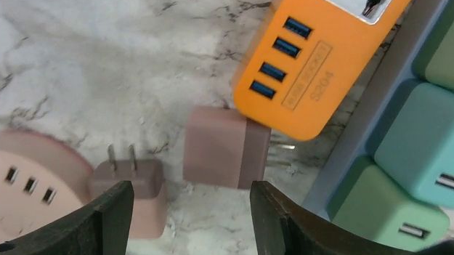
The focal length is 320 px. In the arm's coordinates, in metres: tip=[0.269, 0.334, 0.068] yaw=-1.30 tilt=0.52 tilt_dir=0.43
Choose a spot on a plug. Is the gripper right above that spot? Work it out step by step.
Plug: at (137, 171)
Going straight down, the gripper lands at: (198, 164)
Offset right in the image ≈ -0.038 m
Offset up in the image ≈ -0.011 m
Image right, in the arm's axes = (cos(yaw), sin(yaw)) = (cos(-1.30), sin(-1.30)) = (0.267, -0.964)
Image up, in the arm's axes = (-sin(yaw), cos(yaw)) = (0.964, 0.267)
Move = offset right * image right + offset up * image up = -0.038 * (0.267, -0.964) + (-0.011) * (0.964, 0.267) = (-0.021, 0.034) m
New position = tip + move = (0.269, 0.334) + (-0.021, 0.034) = (0.248, 0.368) m
Distance to move = sqrt((-0.021)^2 + 0.034^2) = 0.040 m
Lined up (within 0.02 m)? 0.040 >= 0.02, so no
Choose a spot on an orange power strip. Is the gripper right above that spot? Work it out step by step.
Orange power strip: at (336, 9)
Going straight down, the gripper lands at: (198, 164)
Offset right in the image ≈ 0.062 m
Offset up in the image ≈ 0.077 m
Image right, in the arm's axes = (cos(yaw), sin(yaw)) = (cos(-1.30), sin(-1.30)) = (0.267, -0.964)
Image up, in the arm's axes = (-sin(yaw), cos(yaw)) = (0.964, 0.267)
Move = offset right * image right + offset up * image up = 0.062 * (0.267, -0.964) + 0.077 * (0.964, 0.267) = (0.091, -0.039) m
New position = tip + move = (0.269, 0.334) + (0.091, -0.039) = (0.360, 0.295) m
Distance to move = sqrt(0.091^2 + (-0.039)^2) = 0.099 m
Lined up (within 0.02 m)? 0.099 >= 0.02, so no
